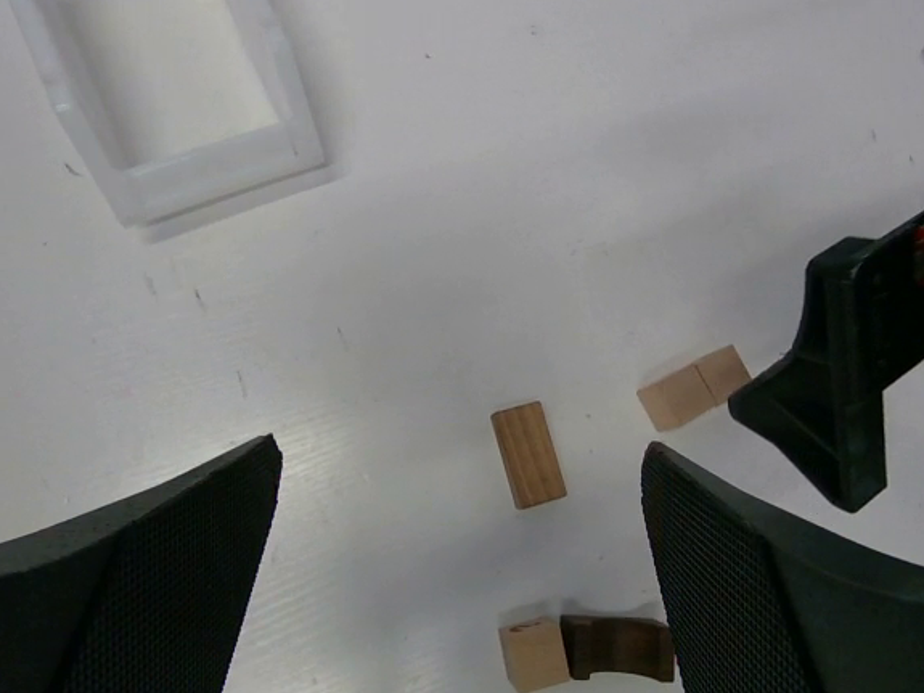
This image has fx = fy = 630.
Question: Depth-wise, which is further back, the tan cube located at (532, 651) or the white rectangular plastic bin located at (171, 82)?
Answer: the white rectangular plastic bin

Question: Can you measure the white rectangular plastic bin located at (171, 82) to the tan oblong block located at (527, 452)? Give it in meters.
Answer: 0.323 m

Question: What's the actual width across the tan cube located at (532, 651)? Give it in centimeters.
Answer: 3.2 cm

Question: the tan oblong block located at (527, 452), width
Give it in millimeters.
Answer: 31 mm

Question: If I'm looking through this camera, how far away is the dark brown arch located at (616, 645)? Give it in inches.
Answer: 14.3 in

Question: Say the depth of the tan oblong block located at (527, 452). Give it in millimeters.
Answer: 377 mm

